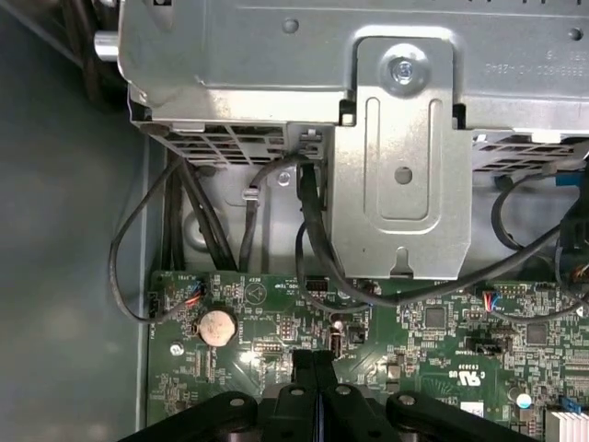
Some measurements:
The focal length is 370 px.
Q: distance from camera to the motherboard located at [433, 322] in millimetres? Number only.
A: 206
Q: From the camera, how far is point [62, 424] in millimetres? Number only.
A: 134
Q: Report the point-to-point distance between the motherboard located at [433, 322] and point [423, 344]. In millimetres, please. Number only.
A: 14
Q: 300 mm — is point [433, 82] closer than that to the camera?
A: yes
Q: Would you say point [21, 368] or point [423, 344] is farther from the camera?
A: point [423, 344]
Q: What distance is point [205, 26] from the camera at in millimetres? Number only.
A: 127
Q: Tell me the distance between the camera and point [40, 60]. In millimetres, please. Number only.
A: 116
